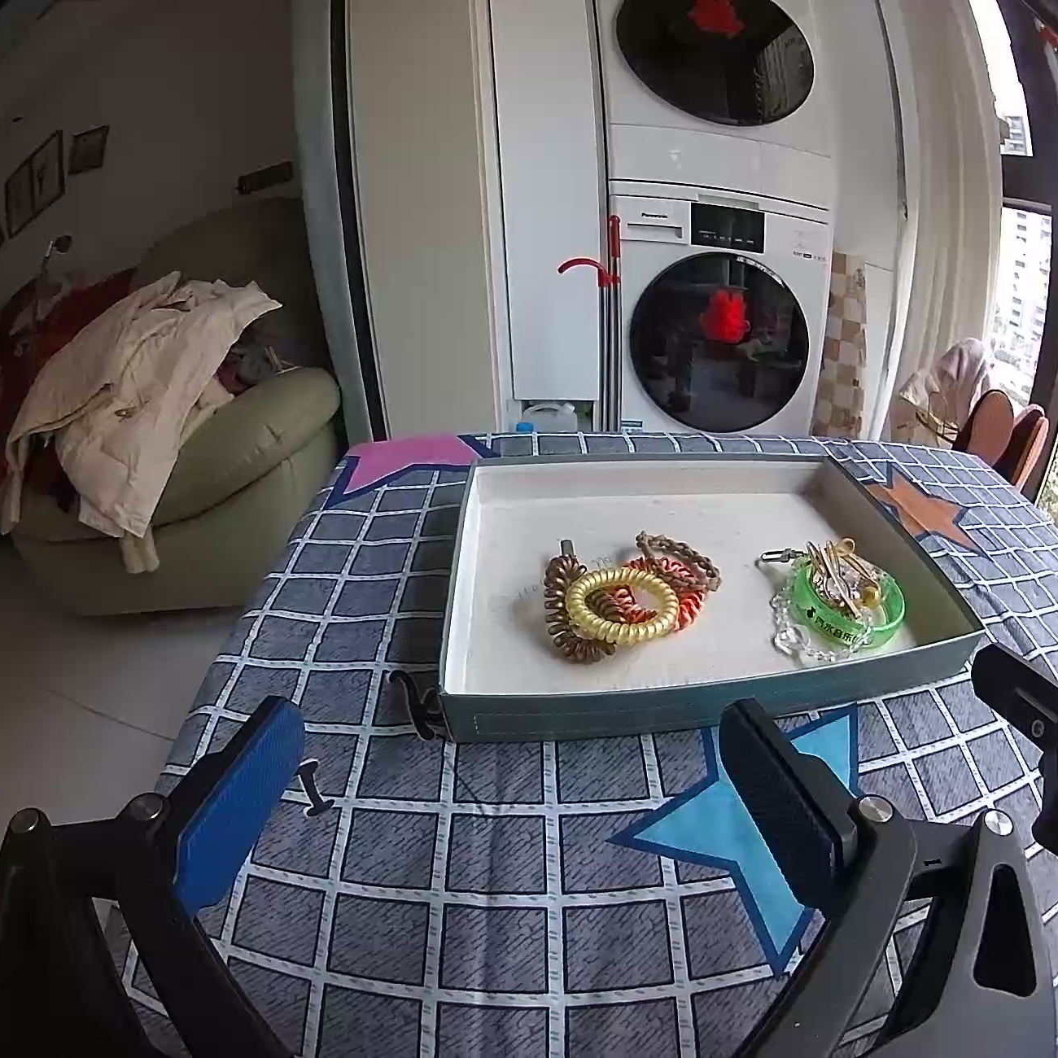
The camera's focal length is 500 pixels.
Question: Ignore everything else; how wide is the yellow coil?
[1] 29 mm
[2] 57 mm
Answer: [2]

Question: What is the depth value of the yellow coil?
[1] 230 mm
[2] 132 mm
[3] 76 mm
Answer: [1]

